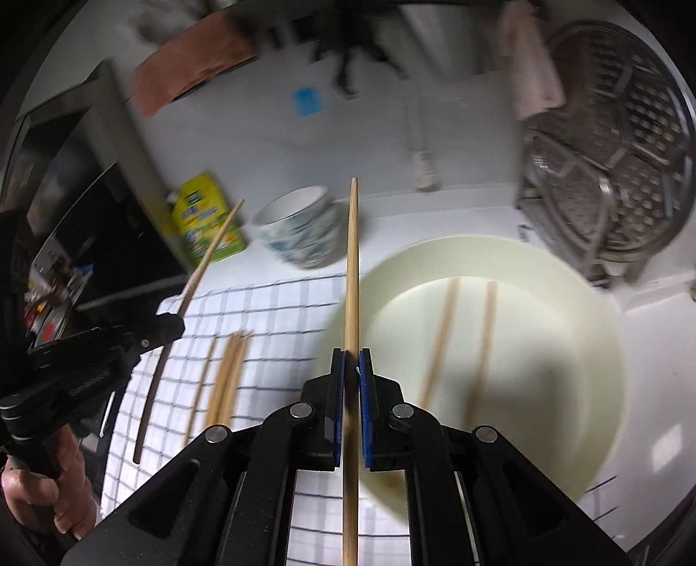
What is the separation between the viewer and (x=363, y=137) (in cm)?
36.9

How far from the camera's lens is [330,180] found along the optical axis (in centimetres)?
43.0

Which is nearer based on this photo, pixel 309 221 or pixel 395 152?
pixel 309 221

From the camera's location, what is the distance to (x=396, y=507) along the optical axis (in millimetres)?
140

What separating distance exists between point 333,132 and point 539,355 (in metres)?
0.414

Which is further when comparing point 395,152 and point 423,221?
point 423,221

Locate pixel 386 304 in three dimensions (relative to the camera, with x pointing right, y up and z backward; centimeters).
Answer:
(4.2, -0.8, -30.6)

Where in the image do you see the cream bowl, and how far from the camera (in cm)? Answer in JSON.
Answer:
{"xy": [544, 348], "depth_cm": 22.3}

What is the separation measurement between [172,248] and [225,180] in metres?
0.173

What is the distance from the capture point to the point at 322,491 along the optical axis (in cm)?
20.9

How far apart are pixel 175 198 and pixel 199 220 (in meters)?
0.074

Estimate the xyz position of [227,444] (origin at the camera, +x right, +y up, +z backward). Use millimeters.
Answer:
(-34, -41, -61)

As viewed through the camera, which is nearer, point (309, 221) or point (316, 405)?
point (316, 405)

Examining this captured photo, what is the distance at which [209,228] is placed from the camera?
0.468 metres

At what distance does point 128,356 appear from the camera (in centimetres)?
10.3

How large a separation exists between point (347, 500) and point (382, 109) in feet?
1.450

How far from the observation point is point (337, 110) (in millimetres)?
335

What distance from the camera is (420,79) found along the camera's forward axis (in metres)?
0.283
